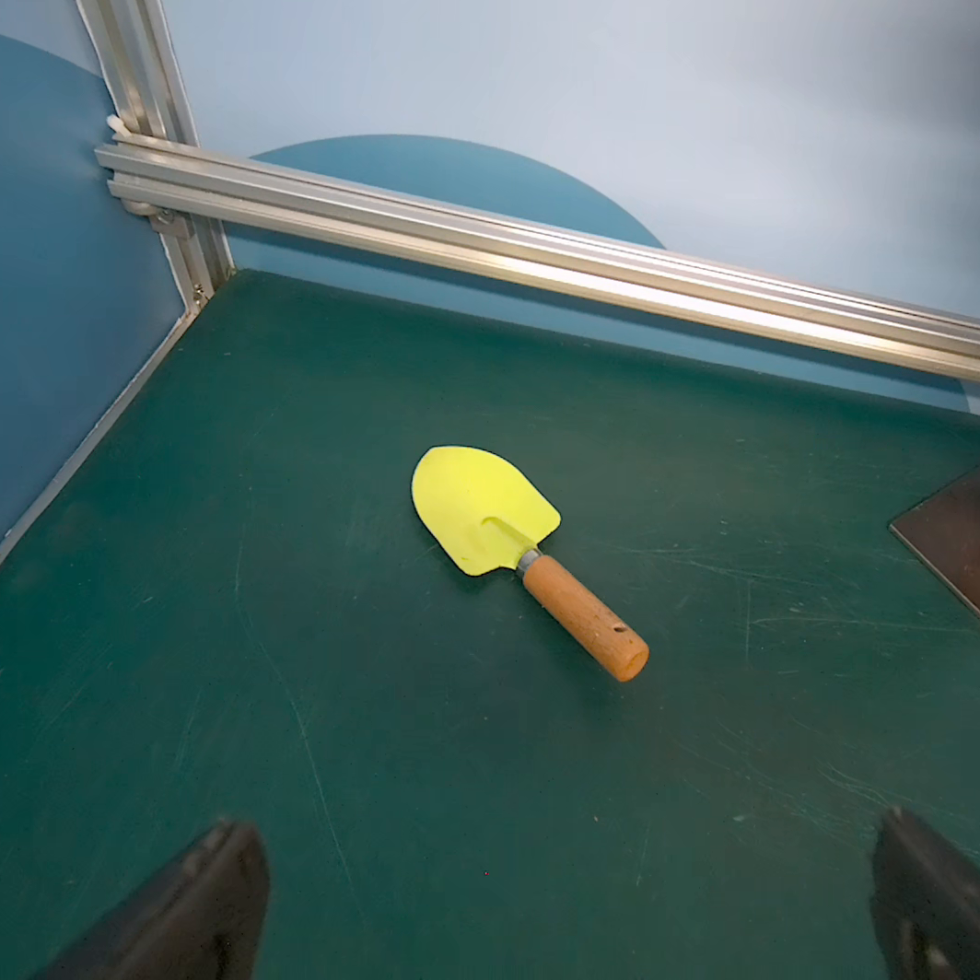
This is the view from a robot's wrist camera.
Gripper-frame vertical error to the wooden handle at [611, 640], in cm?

12.0 down

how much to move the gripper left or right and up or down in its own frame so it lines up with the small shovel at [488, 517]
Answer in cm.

4.7 left, 10.4 down

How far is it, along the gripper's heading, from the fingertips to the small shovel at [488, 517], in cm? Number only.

25.9

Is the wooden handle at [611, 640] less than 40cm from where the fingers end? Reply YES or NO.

YES

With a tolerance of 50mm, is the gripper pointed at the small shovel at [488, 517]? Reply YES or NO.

NO

